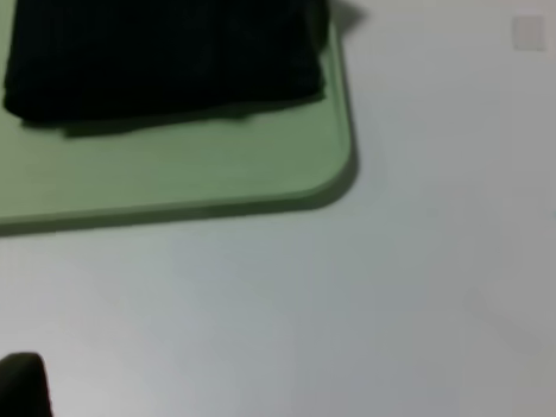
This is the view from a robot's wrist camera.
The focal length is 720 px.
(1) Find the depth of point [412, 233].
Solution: 39.1 centimetres
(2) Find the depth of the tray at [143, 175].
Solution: 41.2 centimetres
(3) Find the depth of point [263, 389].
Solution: 35.2 centimetres
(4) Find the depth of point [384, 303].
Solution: 37.1 centimetres
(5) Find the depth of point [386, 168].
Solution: 41.2 centimetres
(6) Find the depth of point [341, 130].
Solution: 41.9 centimetres
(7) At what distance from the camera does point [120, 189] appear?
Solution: 40.8 centimetres
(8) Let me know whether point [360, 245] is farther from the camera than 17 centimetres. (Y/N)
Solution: Y
